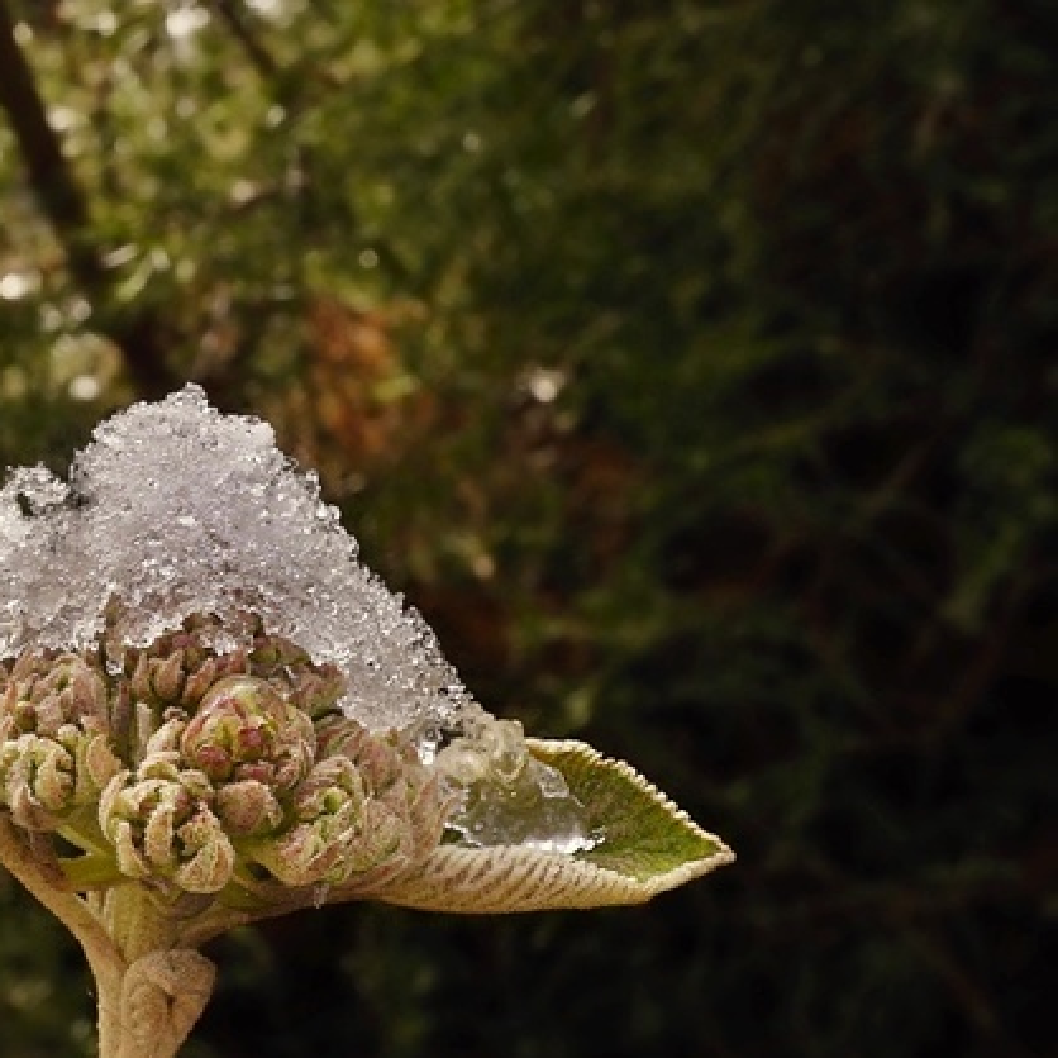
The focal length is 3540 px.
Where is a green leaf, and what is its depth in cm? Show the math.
Position in the image: (583, 877)
Endpoints: (375, 897), (692, 821)
Size in pixels = √((692 − 375)² + (897 − 821)²) = 326 px
Real size ≈ 2.0 cm
Distance from the camera = focal length × real size ÷ size in pixels = 3540 × 2.0 ÷ 326 = 21.7 cm
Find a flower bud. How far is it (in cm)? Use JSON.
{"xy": [168, 826], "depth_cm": 19.8}
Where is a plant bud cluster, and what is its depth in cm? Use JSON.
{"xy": [196, 765], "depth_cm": 20.3}
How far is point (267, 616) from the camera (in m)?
0.212
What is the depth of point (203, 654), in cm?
21.0
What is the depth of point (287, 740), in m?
0.205
